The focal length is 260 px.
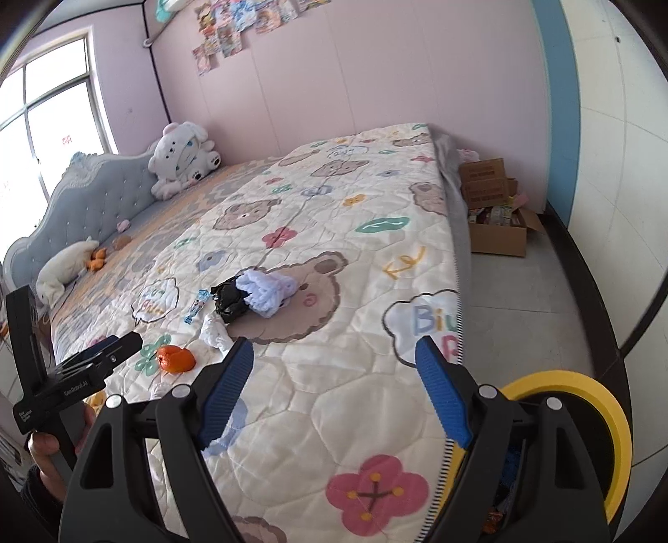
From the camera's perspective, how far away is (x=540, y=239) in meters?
1.166

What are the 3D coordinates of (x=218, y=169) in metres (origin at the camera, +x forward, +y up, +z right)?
(1.948, 0.883, -1.021)

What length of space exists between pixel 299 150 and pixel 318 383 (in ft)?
4.977

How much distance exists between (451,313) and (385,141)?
113.9 cm

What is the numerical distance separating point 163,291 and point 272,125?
1558 millimetres

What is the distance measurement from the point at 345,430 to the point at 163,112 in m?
2.857

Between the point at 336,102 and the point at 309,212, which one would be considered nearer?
the point at 309,212

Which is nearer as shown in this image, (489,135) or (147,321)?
(147,321)

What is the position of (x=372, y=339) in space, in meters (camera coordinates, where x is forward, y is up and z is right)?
(0.297, -0.081, 0.043)

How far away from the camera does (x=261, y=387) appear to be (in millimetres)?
269

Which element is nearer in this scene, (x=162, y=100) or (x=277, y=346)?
(x=277, y=346)

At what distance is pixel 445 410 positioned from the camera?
8.0 cm

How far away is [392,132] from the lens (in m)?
1.258

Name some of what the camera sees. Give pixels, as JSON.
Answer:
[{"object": "yellow-rimmed bin", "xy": [589, 441]}]

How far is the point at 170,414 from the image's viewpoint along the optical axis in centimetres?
6.1

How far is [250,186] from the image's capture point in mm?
1075

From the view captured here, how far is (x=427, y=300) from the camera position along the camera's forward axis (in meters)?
0.324

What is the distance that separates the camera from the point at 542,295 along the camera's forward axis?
898 mm
